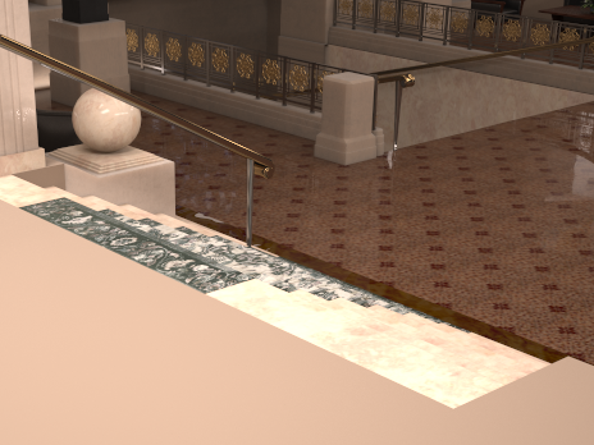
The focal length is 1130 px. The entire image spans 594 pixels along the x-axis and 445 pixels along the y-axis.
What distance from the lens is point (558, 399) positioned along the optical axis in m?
4.56

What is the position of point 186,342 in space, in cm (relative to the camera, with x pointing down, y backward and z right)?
(53, -499, -49)

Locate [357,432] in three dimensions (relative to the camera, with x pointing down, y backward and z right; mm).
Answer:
(797, -4244, 232)

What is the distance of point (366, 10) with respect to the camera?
18.3 meters

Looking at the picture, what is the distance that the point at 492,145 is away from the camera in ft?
40.1

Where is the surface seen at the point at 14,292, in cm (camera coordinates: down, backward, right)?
(34, -550, -139)

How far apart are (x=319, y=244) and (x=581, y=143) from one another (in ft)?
14.3

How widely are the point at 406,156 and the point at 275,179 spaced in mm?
1586

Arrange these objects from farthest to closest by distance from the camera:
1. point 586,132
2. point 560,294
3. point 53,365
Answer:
point 586,132
point 560,294
point 53,365

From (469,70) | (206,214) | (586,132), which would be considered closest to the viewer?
(206,214)

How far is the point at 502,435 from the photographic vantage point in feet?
14.0

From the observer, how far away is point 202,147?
11934 mm

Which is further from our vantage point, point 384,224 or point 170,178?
point 384,224

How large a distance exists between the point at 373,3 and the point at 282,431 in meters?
13.6

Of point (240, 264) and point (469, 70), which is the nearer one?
point (240, 264)

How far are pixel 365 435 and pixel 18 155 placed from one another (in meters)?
4.05

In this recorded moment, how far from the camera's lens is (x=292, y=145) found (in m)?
12.1

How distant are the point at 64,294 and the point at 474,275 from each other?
395 centimetres

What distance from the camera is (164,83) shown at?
14.1m

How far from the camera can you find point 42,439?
4.12 m

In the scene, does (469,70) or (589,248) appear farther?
(469,70)

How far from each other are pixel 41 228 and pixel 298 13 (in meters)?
12.3

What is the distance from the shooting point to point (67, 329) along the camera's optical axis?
509 centimetres
